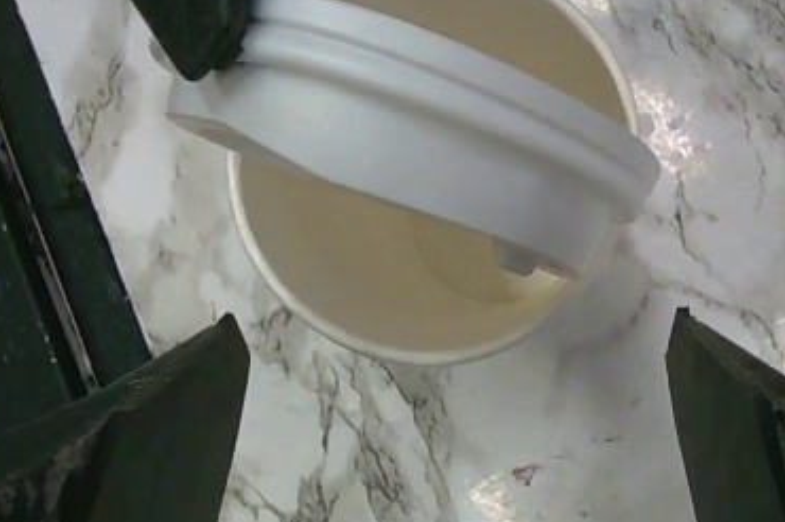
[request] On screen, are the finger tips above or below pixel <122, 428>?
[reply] Above
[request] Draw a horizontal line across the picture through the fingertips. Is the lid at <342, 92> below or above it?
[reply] Above
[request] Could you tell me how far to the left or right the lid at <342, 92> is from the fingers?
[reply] Left 1.3 centimeters
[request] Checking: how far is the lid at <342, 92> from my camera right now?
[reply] Around 10.8 centimeters
